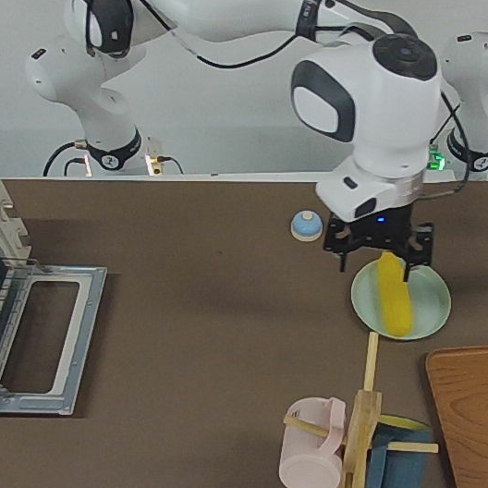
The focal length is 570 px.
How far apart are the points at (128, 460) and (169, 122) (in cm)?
127.6
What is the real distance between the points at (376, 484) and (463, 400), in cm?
33.3
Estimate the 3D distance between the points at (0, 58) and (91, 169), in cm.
60.4
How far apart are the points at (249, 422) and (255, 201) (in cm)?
49.5
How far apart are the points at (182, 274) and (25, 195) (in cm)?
41.0
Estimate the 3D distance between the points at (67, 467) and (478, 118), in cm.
104.2
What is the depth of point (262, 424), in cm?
92.0
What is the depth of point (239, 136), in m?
1.914
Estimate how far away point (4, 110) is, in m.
1.778
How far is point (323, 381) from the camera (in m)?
0.967
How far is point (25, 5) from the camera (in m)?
1.525
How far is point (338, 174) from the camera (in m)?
0.654
